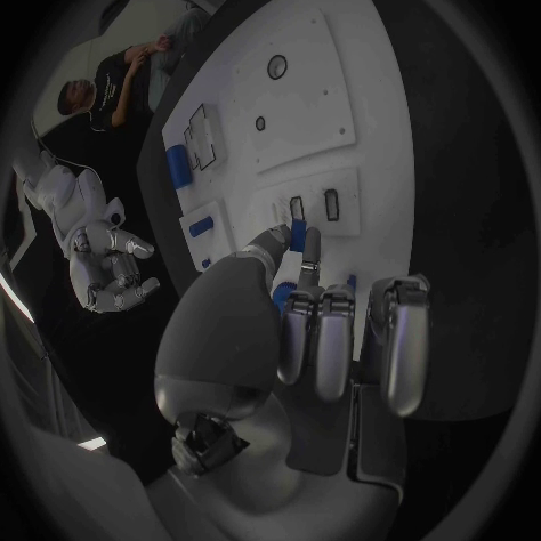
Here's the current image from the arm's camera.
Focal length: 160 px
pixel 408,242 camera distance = 0.11 meters
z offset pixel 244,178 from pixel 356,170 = 0.07 meters
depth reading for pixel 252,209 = 0.19 meters
